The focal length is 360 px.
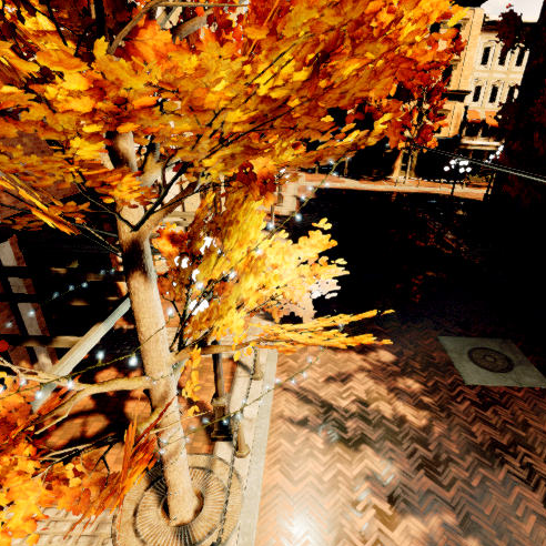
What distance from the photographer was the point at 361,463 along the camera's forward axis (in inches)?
231

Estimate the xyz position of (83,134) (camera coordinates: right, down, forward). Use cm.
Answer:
(-83, -60, 171)

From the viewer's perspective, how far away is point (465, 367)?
8.24 meters

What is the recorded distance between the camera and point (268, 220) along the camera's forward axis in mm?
20319

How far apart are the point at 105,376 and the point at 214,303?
227 inches

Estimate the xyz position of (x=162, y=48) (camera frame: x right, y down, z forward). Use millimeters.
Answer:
(-630, -1301, 2258)

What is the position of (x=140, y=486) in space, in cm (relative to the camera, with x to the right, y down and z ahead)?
(-204, 334, 547)

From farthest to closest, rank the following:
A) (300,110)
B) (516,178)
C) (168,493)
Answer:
(516,178)
(168,493)
(300,110)

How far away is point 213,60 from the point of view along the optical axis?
1.49 meters

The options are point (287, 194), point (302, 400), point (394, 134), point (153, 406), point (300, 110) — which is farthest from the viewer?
point (287, 194)

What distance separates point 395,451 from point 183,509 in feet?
12.2

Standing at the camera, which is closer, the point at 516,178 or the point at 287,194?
the point at 516,178

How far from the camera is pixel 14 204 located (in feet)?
23.4

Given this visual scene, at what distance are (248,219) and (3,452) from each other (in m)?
2.71

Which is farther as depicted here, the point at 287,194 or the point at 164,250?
the point at 287,194

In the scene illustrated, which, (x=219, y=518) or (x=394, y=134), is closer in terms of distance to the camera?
(x=394, y=134)

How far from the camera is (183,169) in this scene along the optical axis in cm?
232

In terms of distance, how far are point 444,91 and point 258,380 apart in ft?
108

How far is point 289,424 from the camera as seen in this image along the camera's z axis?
6.74 m

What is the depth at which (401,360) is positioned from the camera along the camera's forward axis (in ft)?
28.1

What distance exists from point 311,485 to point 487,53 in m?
40.6

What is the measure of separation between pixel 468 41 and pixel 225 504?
40.4 meters

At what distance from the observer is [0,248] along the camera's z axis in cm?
659
